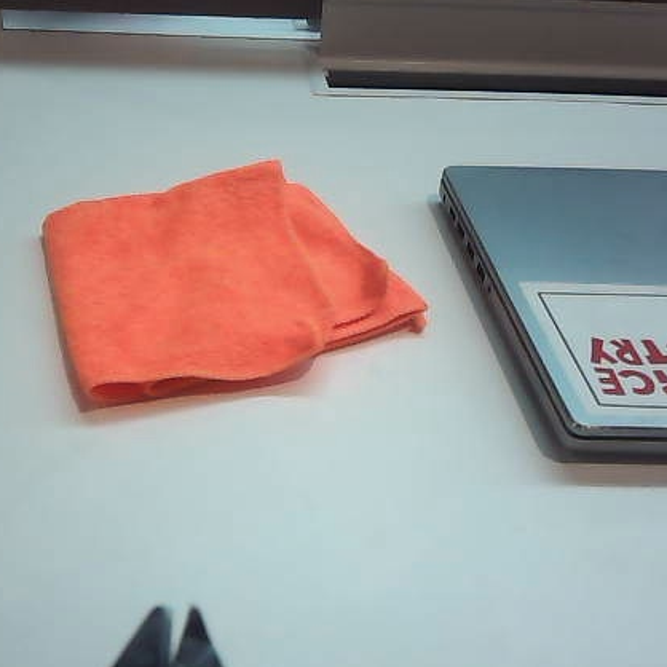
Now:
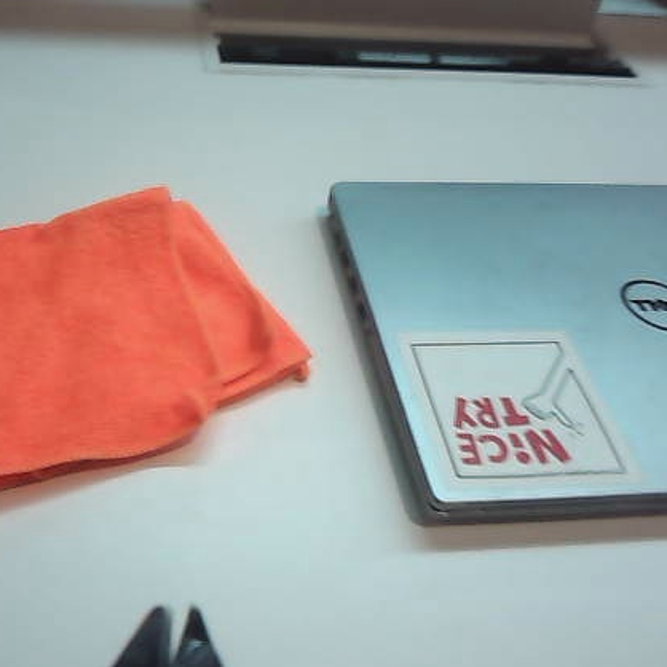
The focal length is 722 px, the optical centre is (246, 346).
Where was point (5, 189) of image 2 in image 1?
[125, 177]
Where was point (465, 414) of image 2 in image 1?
[603, 351]
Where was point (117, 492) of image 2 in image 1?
[227, 413]
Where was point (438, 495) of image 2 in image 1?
[578, 420]
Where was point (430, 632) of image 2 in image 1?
[574, 560]
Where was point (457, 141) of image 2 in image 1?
[571, 146]
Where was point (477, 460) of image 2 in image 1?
[620, 391]
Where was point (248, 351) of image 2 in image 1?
[361, 300]
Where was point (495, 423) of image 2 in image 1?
[637, 361]
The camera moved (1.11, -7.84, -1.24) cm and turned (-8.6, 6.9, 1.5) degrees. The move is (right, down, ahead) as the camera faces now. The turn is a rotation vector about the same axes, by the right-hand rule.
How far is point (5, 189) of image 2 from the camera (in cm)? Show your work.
In image 1: (125, 177)
Lens distortion: small
Without the rotation = (125, 177) rotated by (8.6, -6.9, -1.5) degrees = (19, 55)
Shift in y = 55 - 189 = -134 px
Pixels from centre = 55 - 346 = -291 px
Depth = (focal length * move down - pixels from centre * move ahead) / shift = (722 * (-7.84) - (-291) * (-1.24)) / (-134) = (-5660.48 - 360.84) / (-134) = -6021.32 / (-134) = 44.9 cm
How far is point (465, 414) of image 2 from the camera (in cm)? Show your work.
In image 1: (603, 351)
Lens distortion: small
Without the rotation = (603, 351) rotated by (8.6, -6.9, -1.5) degrees = (502, 236)
Shift in y = 236 - 414 = -178 px
Pixels from centre = 236 - 346 = -110 px
Depth = (focal length * move down - pixels from centre * move ahead) / shift = (722 * (-7.84) - (-110) * (-1.24)) / (-178) = (-5660.48 - 136.4) / (-178) = -5796.88 / (-178) = 32.6 cm
